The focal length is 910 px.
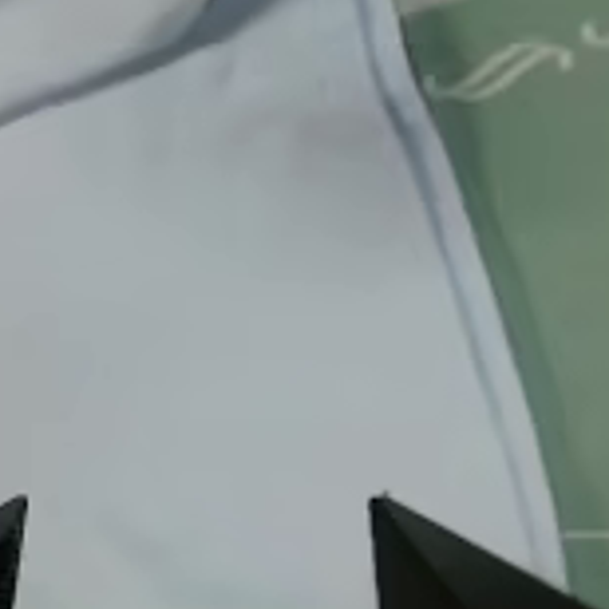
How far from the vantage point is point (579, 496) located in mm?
242

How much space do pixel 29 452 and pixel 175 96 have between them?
151 millimetres

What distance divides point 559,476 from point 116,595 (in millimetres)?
172

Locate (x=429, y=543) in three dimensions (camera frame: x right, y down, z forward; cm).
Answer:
(2.3, 4.4, 16.9)

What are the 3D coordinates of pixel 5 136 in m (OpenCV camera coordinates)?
(-0.099, -0.056, 0.294)

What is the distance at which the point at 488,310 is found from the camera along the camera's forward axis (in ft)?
0.783

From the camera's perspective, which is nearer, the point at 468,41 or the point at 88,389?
the point at 468,41

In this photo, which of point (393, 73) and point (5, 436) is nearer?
point (393, 73)

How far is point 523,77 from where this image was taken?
220mm

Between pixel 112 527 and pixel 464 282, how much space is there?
0.534ft

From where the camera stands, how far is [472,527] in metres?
0.258

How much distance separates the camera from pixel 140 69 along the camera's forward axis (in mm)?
264

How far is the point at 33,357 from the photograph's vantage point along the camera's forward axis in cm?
31.8

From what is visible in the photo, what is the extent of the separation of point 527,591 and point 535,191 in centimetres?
10.7

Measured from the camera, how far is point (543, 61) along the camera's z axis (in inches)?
8.56

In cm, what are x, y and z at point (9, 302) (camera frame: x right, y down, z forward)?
(-10.5, -0.1, 31.5)

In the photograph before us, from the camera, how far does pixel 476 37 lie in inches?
8.76

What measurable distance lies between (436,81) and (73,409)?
6.71 inches

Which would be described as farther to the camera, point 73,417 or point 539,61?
point 73,417

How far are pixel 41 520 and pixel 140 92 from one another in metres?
0.170

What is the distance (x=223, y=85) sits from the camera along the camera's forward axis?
0.254 m
